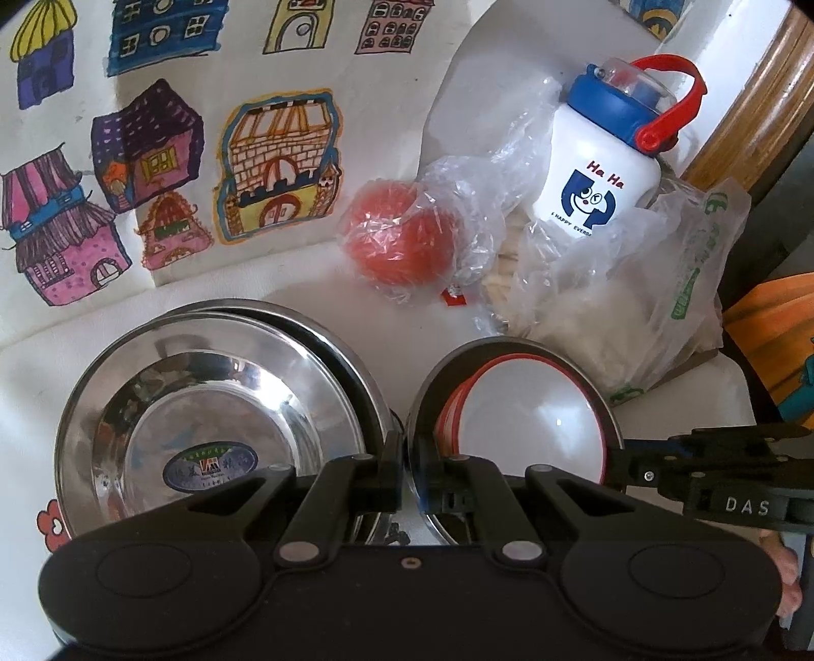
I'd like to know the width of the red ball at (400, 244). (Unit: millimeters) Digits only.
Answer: 68
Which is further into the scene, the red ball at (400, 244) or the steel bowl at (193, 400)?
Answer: red ball
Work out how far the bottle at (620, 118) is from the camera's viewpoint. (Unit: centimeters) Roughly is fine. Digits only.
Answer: 20
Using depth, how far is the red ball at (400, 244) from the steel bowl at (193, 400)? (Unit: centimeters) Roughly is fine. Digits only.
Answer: 14
